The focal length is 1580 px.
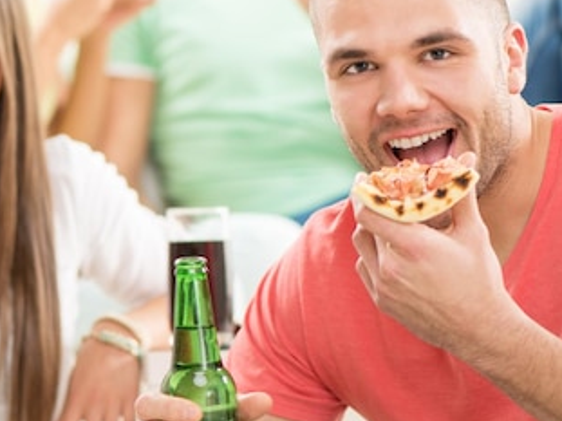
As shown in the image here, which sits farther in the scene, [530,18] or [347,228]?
[530,18]

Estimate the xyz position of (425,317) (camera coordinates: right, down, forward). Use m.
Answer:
(0.13, 0.09, 1.39)

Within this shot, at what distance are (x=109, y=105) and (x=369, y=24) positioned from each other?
181 cm

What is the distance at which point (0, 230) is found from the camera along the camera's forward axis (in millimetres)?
2296

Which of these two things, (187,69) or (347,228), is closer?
(347,228)

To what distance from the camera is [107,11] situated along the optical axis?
125 inches

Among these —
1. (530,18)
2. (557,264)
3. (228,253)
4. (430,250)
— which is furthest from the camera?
(530,18)

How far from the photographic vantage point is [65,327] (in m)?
2.39

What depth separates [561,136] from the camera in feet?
5.51

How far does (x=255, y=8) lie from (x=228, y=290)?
1.45m

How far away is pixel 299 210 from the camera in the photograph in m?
3.29

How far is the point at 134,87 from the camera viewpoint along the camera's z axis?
11.1ft

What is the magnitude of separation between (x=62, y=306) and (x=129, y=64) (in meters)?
1.12

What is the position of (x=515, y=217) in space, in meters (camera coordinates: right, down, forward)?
(0.24, 0.01, 1.65)

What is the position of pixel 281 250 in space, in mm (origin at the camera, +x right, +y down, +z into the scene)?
(0, 64, 2555)

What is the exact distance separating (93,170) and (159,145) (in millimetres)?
996

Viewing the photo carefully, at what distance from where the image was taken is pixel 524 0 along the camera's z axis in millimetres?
3262

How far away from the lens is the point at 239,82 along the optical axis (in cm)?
341

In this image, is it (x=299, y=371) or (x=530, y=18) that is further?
(x=530, y=18)

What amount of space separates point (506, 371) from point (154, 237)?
1104mm

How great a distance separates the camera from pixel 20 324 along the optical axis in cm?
226

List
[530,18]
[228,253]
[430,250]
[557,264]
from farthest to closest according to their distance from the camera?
1. [530,18]
2. [228,253]
3. [557,264]
4. [430,250]

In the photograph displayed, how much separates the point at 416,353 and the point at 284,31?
1899 millimetres
